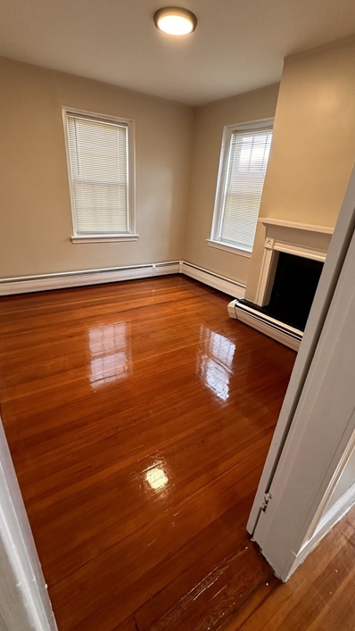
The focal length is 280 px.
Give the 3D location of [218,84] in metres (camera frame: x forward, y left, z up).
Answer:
(2.98, -0.44, 2.50)

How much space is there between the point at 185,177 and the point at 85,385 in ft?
11.3

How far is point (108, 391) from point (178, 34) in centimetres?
270

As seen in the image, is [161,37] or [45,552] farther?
[161,37]

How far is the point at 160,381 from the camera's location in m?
2.16

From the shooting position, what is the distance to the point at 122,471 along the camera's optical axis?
1.47 metres

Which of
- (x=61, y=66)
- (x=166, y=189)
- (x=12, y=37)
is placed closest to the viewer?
(x=12, y=37)

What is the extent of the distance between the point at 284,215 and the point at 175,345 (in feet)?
5.36

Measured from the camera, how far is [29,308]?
3190 millimetres

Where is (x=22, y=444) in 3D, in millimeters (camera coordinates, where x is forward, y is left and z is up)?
(1598, 881, -731)

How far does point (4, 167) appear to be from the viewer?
2.99 m

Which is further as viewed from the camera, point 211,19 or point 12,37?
point 12,37

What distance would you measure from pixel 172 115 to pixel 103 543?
176 inches

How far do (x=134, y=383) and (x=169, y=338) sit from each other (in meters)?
0.73

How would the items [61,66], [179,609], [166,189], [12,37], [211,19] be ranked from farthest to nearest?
[166,189], [61,66], [12,37], [211,19], [179,609]

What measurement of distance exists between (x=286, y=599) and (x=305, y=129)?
120 inches

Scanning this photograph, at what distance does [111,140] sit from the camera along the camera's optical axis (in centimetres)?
351

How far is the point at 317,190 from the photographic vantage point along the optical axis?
2.38 meters

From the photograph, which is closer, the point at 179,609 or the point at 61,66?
the point at 179,609

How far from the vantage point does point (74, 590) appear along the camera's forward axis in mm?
1046

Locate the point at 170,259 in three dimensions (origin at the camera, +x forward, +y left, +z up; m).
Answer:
(4.62, 0.11, 0.93)

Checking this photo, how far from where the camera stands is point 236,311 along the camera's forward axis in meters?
3.16

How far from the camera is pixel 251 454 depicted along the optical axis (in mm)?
1605
